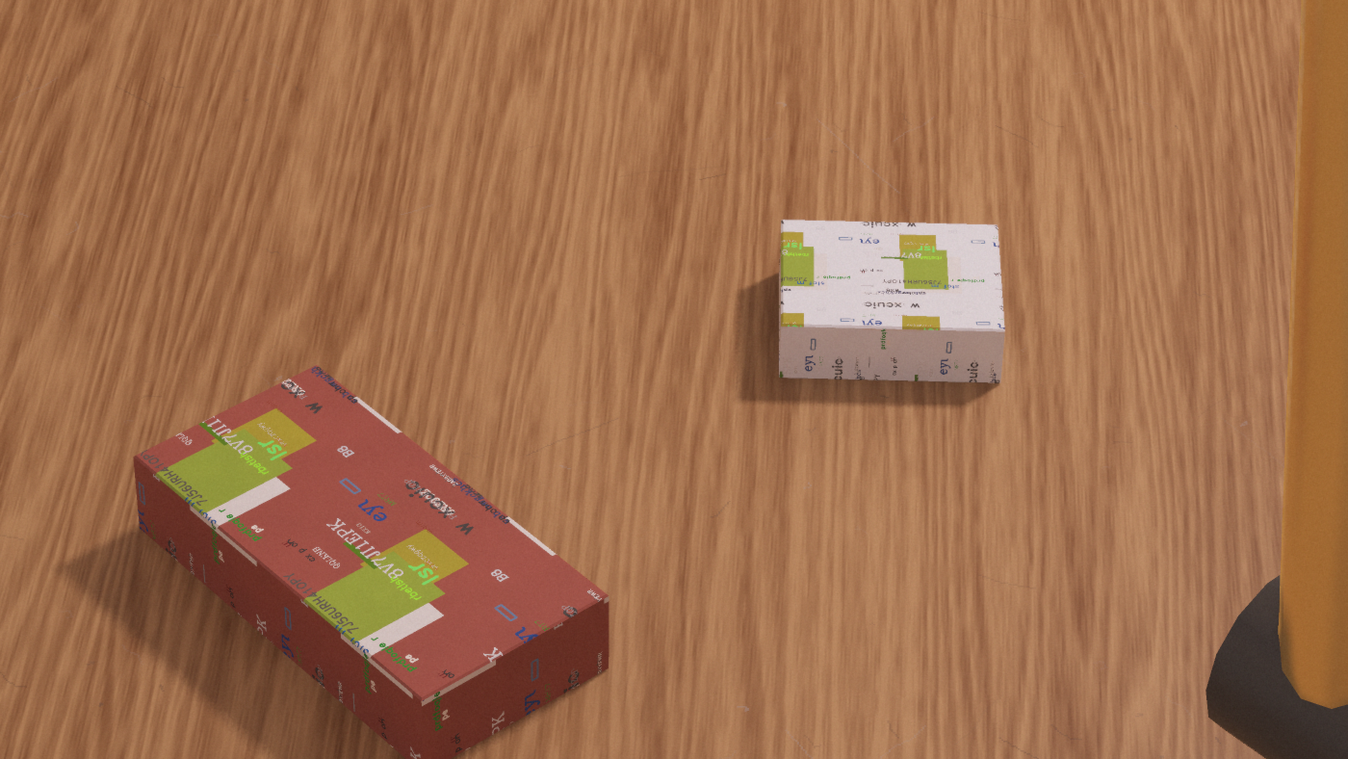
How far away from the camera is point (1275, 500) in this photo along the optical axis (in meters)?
1.61

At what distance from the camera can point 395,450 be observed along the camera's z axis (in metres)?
1.57

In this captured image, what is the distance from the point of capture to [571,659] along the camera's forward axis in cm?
151.0

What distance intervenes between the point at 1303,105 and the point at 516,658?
47.5cm

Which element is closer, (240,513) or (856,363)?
(240,513)

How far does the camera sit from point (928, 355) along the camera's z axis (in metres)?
1.66

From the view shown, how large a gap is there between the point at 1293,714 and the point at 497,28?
2.329 feet

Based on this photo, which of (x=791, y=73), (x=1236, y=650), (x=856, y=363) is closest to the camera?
(x=1236, y=650)

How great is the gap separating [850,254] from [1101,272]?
4.48 inches

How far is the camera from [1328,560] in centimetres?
120.8

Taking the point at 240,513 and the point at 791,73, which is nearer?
the point at 240,513

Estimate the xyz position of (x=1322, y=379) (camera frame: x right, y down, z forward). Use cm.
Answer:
(18.3, 0.0, 116.1)

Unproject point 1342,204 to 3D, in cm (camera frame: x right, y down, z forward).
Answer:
(18.1, -4.7, 111.4)

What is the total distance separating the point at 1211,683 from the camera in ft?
4.20

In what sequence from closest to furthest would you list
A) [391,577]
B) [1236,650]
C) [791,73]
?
1. [1236,650]
2. [391,577]
3. [791,73]

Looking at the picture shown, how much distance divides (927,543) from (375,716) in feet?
0.77

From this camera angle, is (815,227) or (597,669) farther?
(815,227)

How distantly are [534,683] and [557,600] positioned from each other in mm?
31

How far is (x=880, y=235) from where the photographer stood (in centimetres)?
169.5

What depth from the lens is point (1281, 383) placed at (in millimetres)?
1668

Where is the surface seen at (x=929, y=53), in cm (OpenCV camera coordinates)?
(11.5, -14.7, 184.9)

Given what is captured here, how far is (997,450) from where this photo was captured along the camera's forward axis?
163.2cm

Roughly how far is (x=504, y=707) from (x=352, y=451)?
131 millimetres
